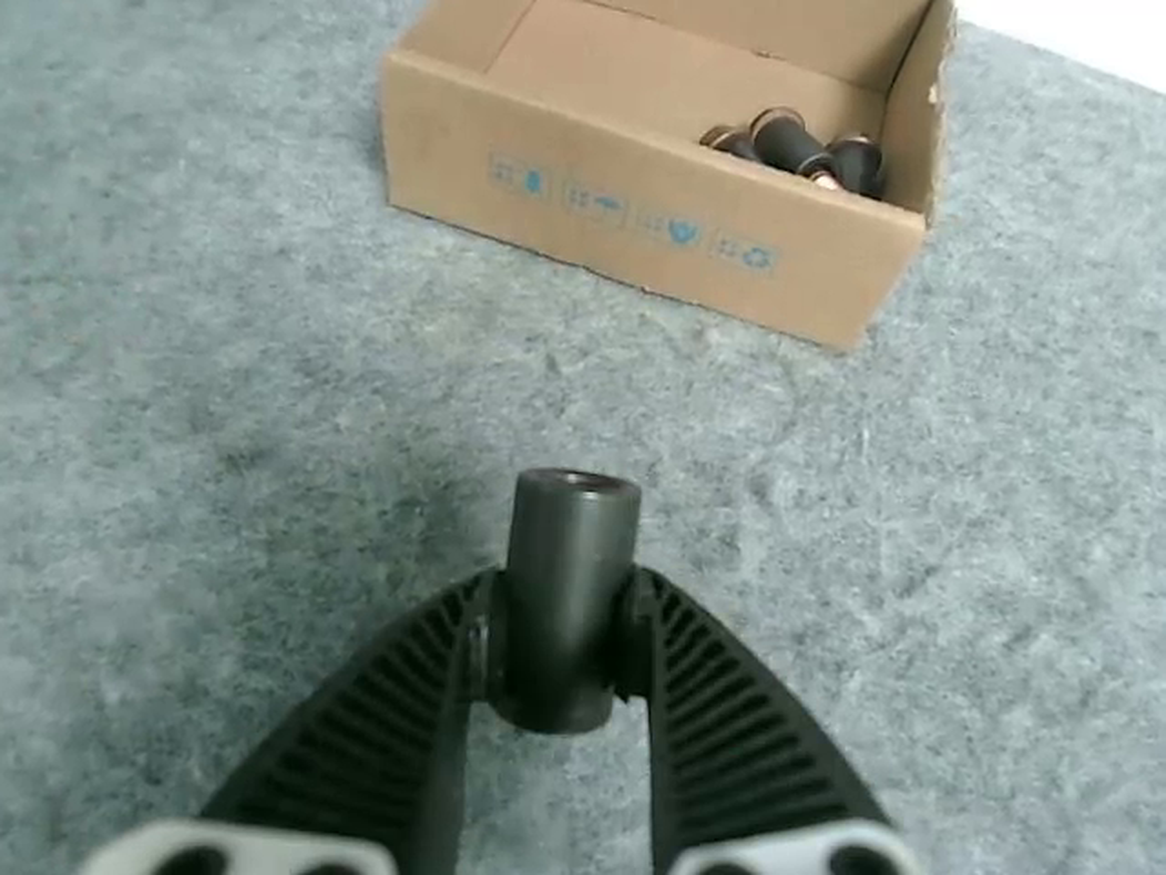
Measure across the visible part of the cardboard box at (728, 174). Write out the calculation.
Actual size ≈ 15.6 cm
Edges: (390, 174), (935, 174)
Size in pixels = 935 − 390 = 545 px
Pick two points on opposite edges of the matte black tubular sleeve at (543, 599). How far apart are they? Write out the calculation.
Actual size ≈ 1.8 cm
Edges: (495, 592), (614, 610)
Size in pixels = √((614 − 495)² + (610 − 592)²) = 120 px
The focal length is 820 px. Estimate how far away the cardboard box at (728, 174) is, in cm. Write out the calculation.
Depth = focal length × actual size ÷ size in pixels = 820 × 15.6 ÷ 545 = 23.5 cm
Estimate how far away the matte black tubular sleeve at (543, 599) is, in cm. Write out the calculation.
Depth = focal length × actual size ÷ size in pixels = 820 × 1.8 ÷ 120 = 12.3 cm
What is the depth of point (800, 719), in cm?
9.4
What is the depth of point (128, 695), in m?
0.169
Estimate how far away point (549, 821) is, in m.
0.167
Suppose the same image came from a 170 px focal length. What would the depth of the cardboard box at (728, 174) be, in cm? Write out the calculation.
Depth = focal length × actual size ÷ size in pixels = 170 × 15.6 ÷ 545 = 4.9 cm
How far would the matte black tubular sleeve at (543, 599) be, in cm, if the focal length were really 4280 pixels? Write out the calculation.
Depth = focal length × actual size ÷ size in pixels = 4280 × 1.8 ÷ 120 = 64.2 cm
